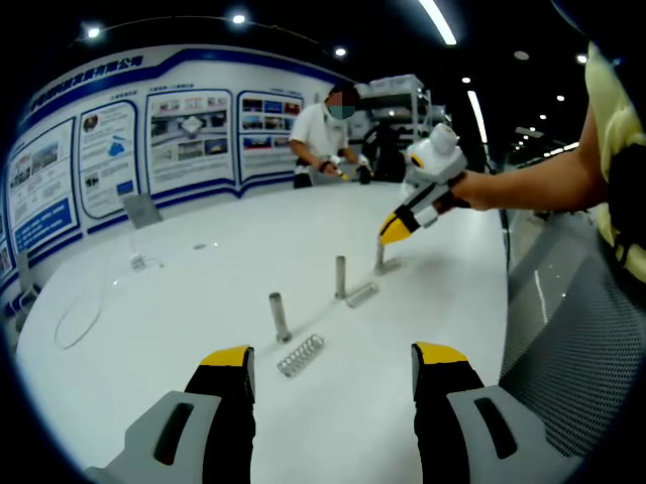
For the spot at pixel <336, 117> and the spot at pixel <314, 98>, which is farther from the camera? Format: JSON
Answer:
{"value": "spot at pixel <314, 98>"}
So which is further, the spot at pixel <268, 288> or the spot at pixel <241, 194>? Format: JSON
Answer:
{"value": "spot at pixel <241, 194>"}
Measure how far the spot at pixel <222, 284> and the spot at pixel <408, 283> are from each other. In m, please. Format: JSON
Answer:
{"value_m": 0.292}
